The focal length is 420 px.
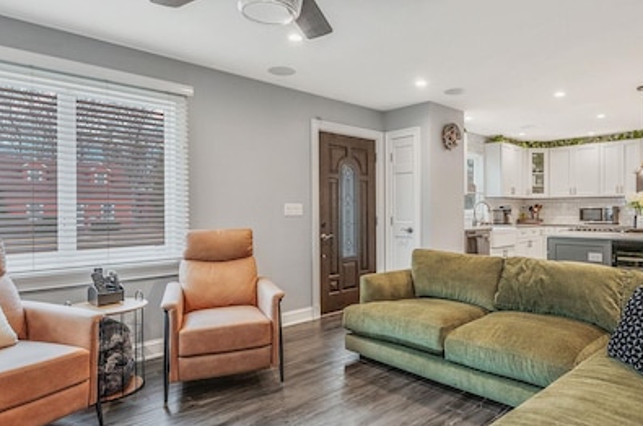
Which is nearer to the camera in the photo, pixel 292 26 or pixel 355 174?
pixel 292 26

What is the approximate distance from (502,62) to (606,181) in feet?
14.5

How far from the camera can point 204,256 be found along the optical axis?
3.46 metres

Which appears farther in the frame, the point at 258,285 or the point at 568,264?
the point at 258,285

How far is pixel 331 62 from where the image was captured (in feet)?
12.2

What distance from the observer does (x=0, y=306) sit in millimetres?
2653

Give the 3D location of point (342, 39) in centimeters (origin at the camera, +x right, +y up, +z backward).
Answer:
(18, 131, -321)

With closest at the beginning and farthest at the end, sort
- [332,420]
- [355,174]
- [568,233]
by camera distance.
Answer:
[332,420] < [568,233] < [355,174]

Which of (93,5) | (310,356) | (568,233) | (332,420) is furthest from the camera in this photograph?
(568,233)

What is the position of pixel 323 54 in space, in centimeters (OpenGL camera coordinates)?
(4, 131, -353)

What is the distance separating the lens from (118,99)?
11.8 ft

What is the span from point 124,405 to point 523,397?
7.77 feet

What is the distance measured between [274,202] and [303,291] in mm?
1030

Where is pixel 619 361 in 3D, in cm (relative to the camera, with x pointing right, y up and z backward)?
(142, -71, -184)

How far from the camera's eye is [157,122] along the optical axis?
3.78m

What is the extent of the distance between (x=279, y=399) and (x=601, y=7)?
3211 mm

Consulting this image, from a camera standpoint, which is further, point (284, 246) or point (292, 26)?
point (284, 246)

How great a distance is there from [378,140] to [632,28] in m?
3.01

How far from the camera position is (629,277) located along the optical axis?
91.9 inches

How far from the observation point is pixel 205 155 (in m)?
3.99

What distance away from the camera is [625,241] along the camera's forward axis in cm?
368

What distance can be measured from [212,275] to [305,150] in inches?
72.2

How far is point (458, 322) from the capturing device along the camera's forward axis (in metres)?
2.75
